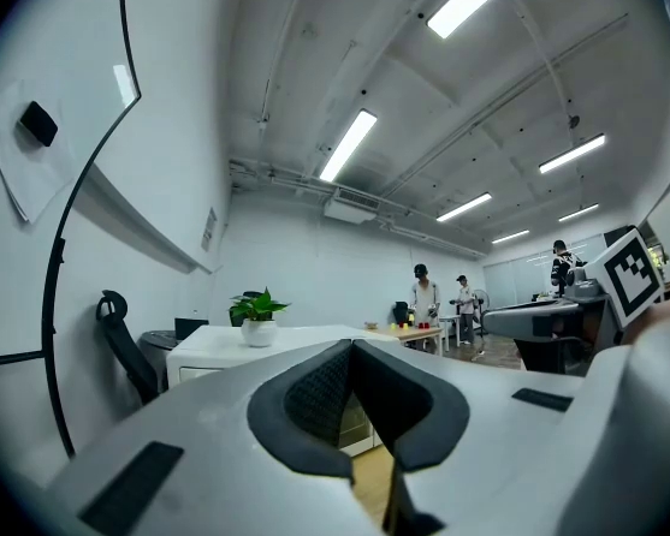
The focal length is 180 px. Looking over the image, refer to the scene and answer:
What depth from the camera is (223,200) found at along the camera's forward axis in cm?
248.1

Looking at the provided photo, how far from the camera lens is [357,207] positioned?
3.20 meters

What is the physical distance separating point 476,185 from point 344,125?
3.29 m

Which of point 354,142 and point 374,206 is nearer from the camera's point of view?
point 354,142

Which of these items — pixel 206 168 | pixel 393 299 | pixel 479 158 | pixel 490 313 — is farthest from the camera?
pixel 393 299

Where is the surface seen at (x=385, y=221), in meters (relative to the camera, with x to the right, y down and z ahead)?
(1.079, -0.988, 3.700)

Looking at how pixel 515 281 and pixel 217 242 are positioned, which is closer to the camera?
pixel 217 242

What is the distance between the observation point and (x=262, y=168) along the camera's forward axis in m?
2.42

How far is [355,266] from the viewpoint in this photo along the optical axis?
3728 millimetres

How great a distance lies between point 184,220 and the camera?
137.7cm

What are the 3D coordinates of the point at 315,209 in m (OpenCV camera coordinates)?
(-0.402, -1.187, 3.574)

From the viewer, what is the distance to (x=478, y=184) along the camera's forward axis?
3121 millimetres

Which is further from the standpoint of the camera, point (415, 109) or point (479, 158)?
point (479, 158)

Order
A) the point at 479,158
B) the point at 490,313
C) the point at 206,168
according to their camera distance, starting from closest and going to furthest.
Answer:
the point at 490,313
the point at 206,168
the point at 479,158

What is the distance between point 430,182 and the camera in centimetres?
327.5

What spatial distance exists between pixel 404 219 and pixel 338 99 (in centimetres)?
316.4

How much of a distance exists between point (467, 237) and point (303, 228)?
536.1 centimetres

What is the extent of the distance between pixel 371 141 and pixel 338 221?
5.798 feet

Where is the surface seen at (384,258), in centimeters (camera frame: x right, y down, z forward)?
(112.6, -19.9, 404.8)

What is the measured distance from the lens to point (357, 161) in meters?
2.74

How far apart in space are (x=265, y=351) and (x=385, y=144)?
3.02 meters

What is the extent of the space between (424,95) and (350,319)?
148.11 inches

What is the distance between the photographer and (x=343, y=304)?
11.453ft
